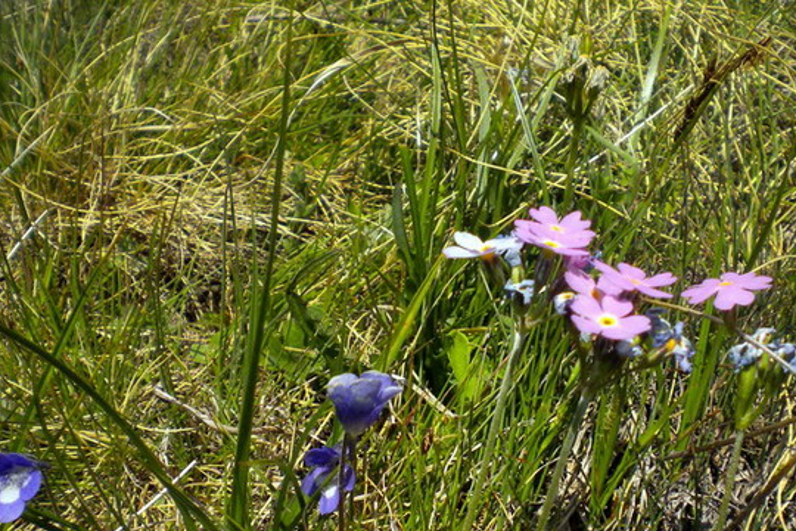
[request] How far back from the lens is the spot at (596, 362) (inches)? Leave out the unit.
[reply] 9.9
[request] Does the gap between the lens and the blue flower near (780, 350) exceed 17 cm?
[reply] yes
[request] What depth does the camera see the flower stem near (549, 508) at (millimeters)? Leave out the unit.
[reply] 270
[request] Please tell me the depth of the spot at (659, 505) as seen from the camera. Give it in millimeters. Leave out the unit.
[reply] 334
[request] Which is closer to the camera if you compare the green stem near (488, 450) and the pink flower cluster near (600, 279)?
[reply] pink flower cluster
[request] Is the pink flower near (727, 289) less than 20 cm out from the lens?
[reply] no
